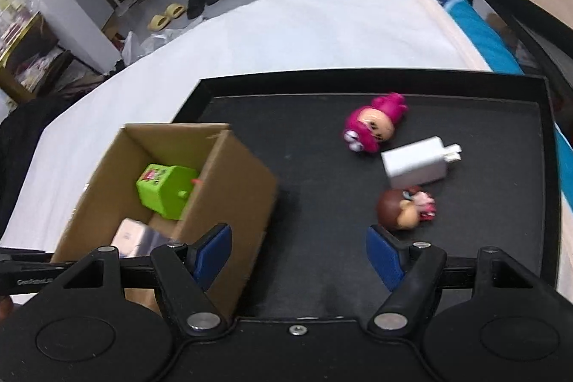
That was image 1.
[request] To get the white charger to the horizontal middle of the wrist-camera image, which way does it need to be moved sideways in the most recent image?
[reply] left
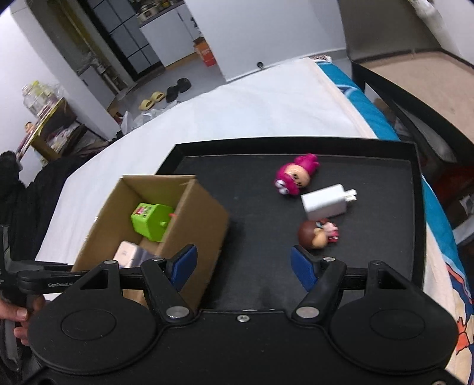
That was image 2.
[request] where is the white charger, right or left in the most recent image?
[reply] right
